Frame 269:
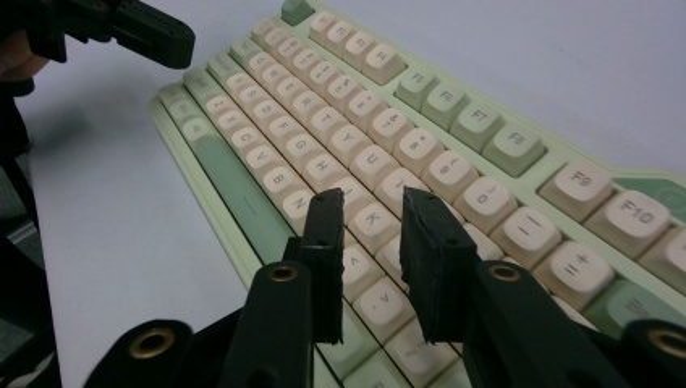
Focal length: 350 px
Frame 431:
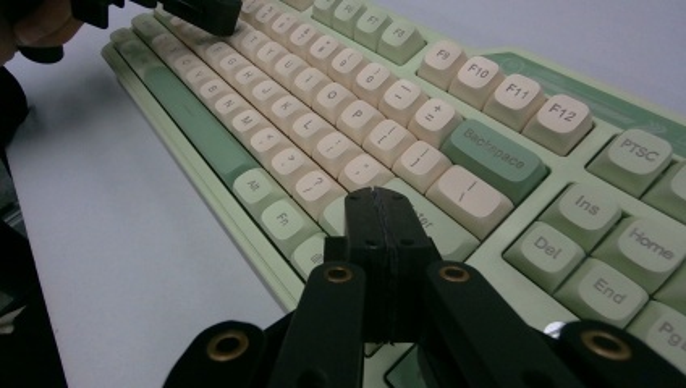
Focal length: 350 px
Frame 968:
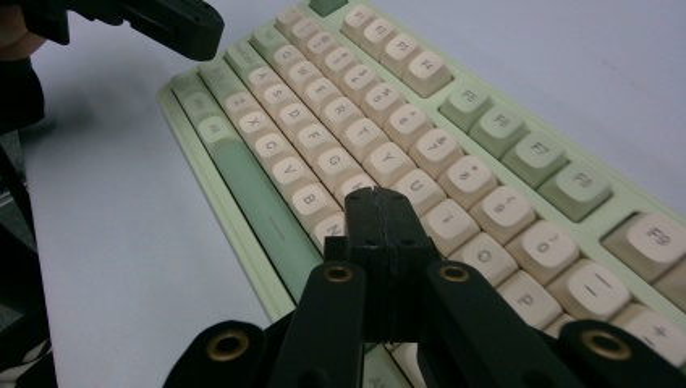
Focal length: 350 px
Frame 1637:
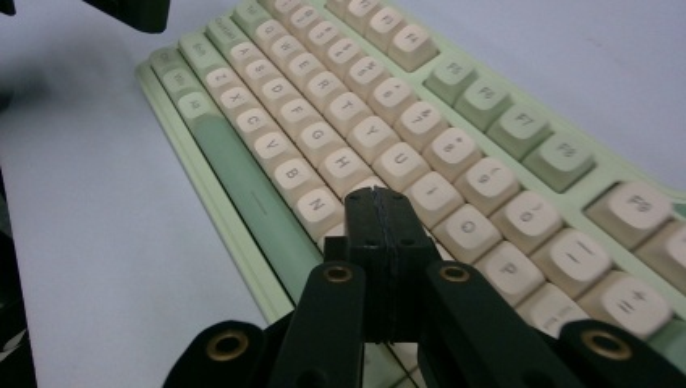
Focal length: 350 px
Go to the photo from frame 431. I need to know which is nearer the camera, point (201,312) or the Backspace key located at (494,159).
the Backspace key located at (494,159)

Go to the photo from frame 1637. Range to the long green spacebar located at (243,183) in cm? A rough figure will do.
15 cm

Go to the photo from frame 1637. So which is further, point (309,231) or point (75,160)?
point (75,160)

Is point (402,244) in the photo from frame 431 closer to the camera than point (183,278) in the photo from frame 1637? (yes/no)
yes

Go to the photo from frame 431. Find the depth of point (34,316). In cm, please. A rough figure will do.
29 cm

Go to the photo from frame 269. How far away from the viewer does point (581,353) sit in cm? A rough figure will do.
5 cm

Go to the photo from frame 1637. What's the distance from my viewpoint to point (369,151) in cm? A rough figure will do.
15 cm

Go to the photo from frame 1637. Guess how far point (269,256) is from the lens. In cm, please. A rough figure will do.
13 cm

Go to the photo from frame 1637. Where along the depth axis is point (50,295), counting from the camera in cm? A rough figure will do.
17 cm

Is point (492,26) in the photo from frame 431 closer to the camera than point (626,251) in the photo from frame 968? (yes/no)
no

